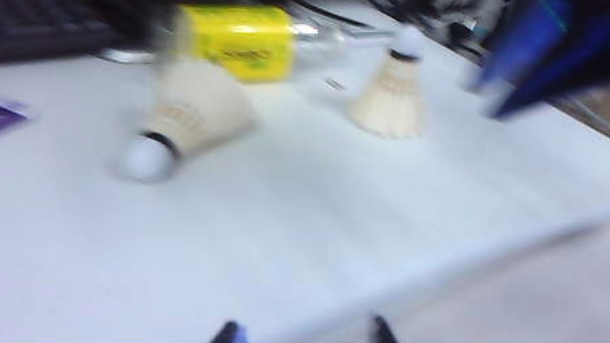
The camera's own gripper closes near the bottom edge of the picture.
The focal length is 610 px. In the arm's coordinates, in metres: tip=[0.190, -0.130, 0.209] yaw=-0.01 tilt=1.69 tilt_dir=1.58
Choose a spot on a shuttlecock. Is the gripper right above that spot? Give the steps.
Shuttlecock: at (203, 107)
Going straight down, the gripper lands: below the image
Offset right in the image ≈ -0.081 m
Offset up in the image ≈ 0.283 m
Image right, in the arm's axes = (cos(yaw), sin(yaw)) = (cos(-0.01), sin(-0.01)) = (1.000, -0.010)
Image up, in the arm's axes = (-sin(yaw), cos(yaw)) = (0.010, 1.000)
Move = offset right × image right + offset up × image up = -0.081 × (1.000, -0.010) + 0.283 × (0.010, 1.000) = (-0.078, 0.284) m
New position = tip + move = (0.190, -0.130) + (-0.078, 0.284) = (0.112, 0.154) m
Length of the move = √((-0.078)² + 0.284²) = 0.295 m
Lined up (within 0.02 m)? 0.295 ≥ 0.02, so no
